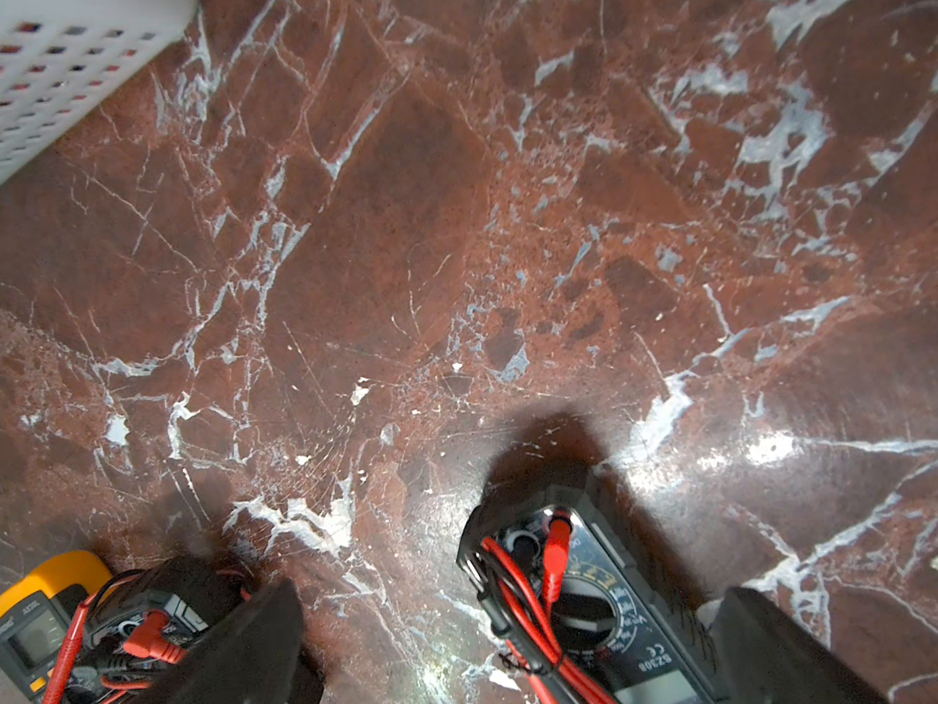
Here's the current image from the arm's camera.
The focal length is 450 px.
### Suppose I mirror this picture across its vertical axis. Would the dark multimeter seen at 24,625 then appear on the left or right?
Right

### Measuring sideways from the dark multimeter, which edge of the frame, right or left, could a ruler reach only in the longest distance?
Right

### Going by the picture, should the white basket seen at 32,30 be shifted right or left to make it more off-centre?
Left

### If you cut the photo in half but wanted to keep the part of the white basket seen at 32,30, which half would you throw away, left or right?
Right

